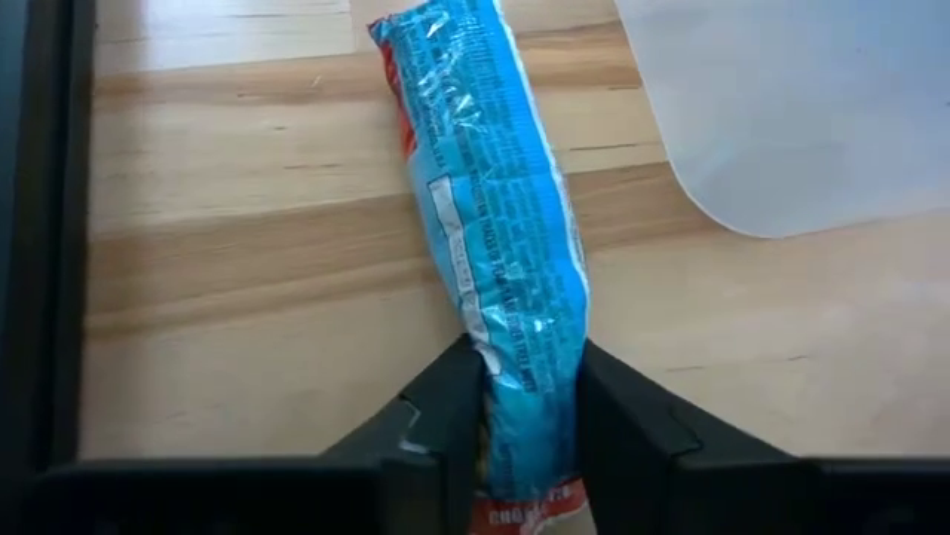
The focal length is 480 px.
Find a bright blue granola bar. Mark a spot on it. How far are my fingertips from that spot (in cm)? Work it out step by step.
Where the fingertips would meet: pixel (523, 355), depth ≈ 11.0 cm
Bright blue granola bar: pixel (498, 223), depth ≈ 8.8 cm
Ahead = object depth − fingertip depth = 8.8 − 11.0 = -2.2 cm
Right of the fingertips ≈ -0.7 cm
Down from the fingertips ≈ -2.8 cm
Distance = √(ahead² + right² + down²) = √((-2.2)² + (-0.7)² + (-2.8)²) = 3.6 cm
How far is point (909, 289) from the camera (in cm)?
11.2
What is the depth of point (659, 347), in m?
0.106
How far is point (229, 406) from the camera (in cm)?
9.8
